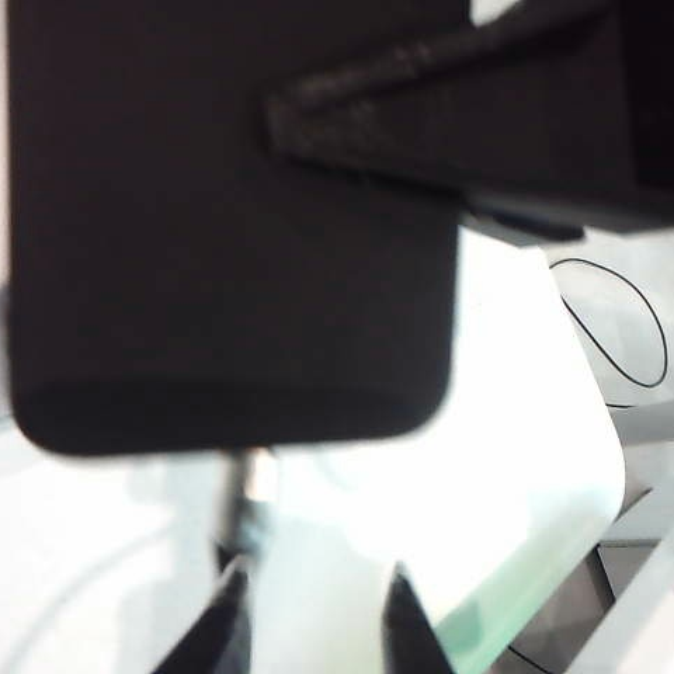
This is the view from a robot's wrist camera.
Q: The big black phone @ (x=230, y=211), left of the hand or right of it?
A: My answer: left.
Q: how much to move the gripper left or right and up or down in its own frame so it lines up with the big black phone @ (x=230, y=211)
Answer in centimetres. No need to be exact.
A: Move 2 centimetres left and 5 centimetres up.
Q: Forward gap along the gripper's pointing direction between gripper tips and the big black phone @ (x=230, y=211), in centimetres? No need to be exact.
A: Approximately 4 centimetres.
